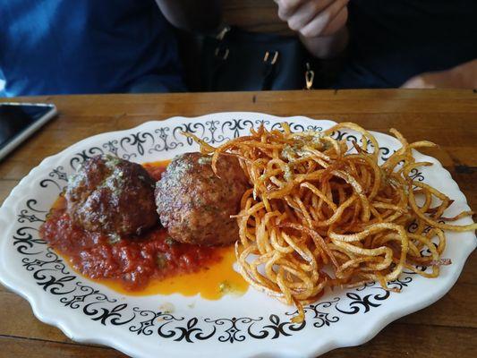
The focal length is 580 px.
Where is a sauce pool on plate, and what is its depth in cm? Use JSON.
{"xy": [144, 258], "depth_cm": 40.5}
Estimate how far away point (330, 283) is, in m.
0.362
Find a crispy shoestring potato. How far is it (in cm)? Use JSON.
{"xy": [332, 214], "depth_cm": 37.9}
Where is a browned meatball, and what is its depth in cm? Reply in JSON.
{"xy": [200, 199], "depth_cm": 38.9}
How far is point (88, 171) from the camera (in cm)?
42.3
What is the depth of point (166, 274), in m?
0.399
